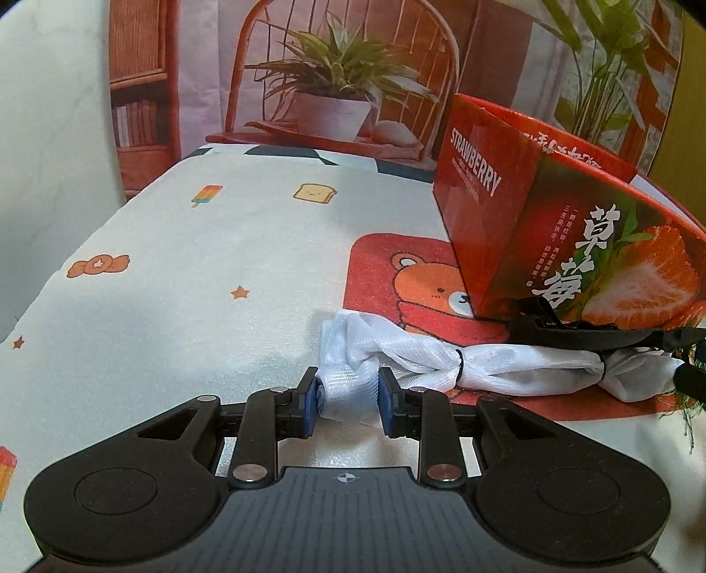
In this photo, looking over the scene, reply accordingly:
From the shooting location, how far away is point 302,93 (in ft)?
1.719

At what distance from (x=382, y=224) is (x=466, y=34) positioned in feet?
1.440

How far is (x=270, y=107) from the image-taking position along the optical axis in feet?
1.786

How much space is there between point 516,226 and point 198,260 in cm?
22.5

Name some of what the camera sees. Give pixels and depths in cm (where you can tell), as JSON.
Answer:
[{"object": "red strawberry box", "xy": [569, 234], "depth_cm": 16.8}, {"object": "white cartoon-print cloth", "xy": [212, 282], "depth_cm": 21.8}, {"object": "long white mesh cloth", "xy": [494, 370]}]

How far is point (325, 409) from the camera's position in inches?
5.11

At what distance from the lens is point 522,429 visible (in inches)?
3.04

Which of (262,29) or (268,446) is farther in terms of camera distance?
(262,29)

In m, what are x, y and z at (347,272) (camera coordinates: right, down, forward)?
(-0.001, -0.018, 0.246)

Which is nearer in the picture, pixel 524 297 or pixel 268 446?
pixel 268 446

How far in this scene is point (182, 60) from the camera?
1.535 ft

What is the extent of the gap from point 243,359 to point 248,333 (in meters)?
0.020

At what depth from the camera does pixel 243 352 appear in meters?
0.180

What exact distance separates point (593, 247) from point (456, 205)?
0.143 meters

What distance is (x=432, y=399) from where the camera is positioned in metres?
0.095

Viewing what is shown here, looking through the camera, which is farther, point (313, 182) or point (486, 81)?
point (486, 81)

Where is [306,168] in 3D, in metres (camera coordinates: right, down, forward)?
(-0.054, -0.163, 0.397)

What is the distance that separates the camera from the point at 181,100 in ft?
1.728
